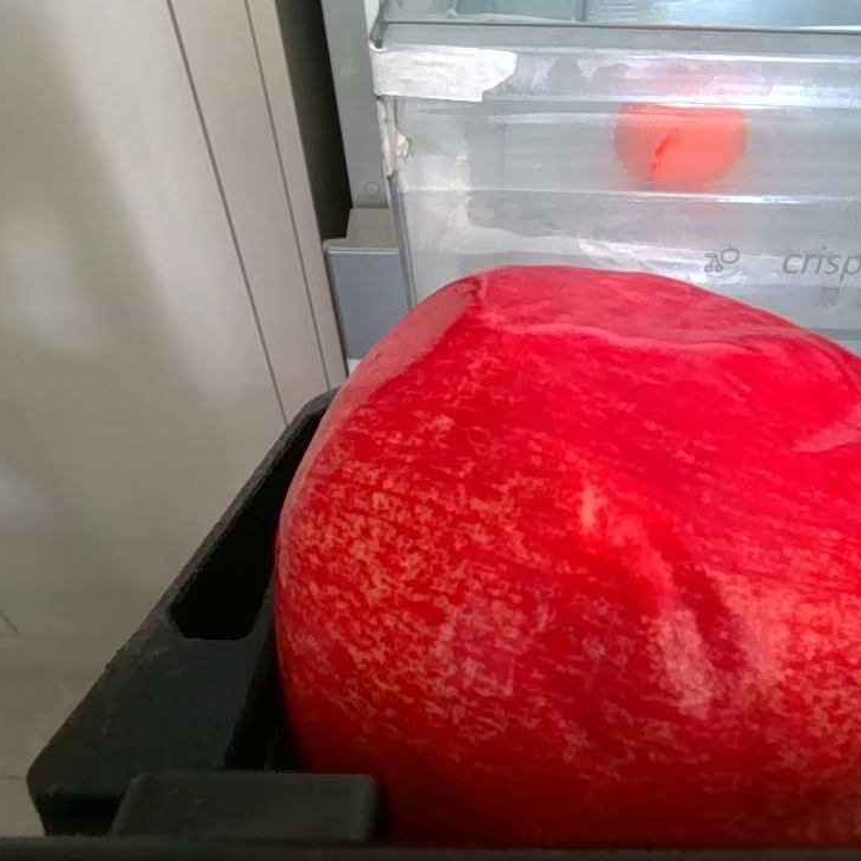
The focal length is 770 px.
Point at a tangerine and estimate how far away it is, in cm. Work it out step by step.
Location: (681, 141)
Endpoints: (615, 145), (742, 152)
Size in the image = sqrt((742 - 615)^2 + (152 - 145)^2) = 127 px
Physical size ≈ 5.4 cm
Distance = focal length * physical size / size in the image = 770 * 5.4 / 127 = 32.7 cm
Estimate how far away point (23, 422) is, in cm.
78.4
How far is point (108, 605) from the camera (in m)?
1.023
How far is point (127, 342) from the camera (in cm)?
71.1
